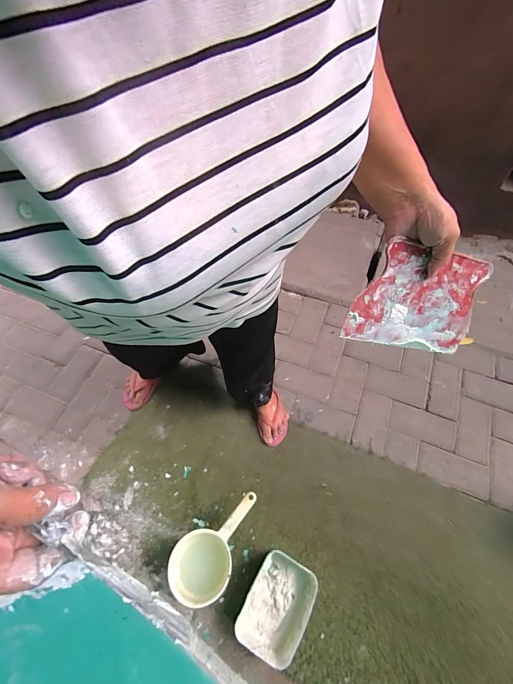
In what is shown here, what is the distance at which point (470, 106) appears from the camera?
1.279 metres

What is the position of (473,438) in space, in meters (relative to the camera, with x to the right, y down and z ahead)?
(0.714, 0.316, 1.021)

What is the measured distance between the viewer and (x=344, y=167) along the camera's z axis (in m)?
0.231

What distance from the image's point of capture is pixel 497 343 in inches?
48.94

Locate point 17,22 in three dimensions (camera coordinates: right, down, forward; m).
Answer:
(-0.082, -0.110, 0.107)

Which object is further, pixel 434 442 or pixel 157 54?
pixel 434 442

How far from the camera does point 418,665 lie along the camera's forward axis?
0.763m

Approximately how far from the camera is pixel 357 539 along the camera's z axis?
0.879 metres

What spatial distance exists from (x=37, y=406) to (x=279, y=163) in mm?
1268

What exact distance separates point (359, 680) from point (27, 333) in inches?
61.00

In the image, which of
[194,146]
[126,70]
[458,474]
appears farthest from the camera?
[458,474]

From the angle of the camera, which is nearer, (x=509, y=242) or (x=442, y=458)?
(x=442, y=458)

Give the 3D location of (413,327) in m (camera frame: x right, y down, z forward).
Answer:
(0.231, -0.022, 0.459)

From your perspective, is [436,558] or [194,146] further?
[436,558]

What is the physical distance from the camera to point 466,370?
1.144 meters

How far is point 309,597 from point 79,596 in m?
0.530

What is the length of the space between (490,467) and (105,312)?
1.226m

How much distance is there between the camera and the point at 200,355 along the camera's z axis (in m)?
1.192

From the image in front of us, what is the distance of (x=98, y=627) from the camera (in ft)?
2.038

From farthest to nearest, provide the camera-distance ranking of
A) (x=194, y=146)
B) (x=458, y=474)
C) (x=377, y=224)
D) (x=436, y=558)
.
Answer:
1. (x=377, y=224)
2. (x=458, y=474)
3. (x=436, y=558)
4. (x=194, y=146)

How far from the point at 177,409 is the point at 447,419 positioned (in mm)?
921

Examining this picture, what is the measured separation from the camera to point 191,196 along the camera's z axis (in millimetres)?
182

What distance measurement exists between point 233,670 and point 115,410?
791mm
